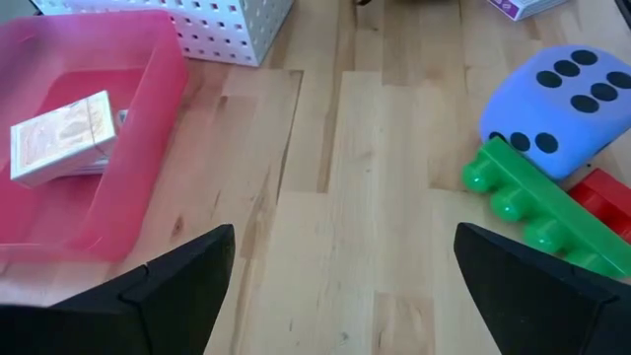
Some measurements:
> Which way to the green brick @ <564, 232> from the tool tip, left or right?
right
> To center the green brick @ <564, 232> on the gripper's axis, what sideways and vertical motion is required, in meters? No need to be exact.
0.17 meters right, 0.06 meters down
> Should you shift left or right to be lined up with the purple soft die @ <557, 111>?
right
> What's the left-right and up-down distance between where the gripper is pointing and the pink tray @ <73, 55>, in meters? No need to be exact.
0.30 meters left, 0.07 meters up
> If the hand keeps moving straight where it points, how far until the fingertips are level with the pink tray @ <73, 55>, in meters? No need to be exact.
0.31 meters
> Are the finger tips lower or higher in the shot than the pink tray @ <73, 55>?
lower
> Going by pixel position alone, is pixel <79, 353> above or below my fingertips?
below
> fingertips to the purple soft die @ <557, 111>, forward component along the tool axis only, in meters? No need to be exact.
0.12 meters
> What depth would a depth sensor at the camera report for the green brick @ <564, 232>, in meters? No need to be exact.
0.23 meters
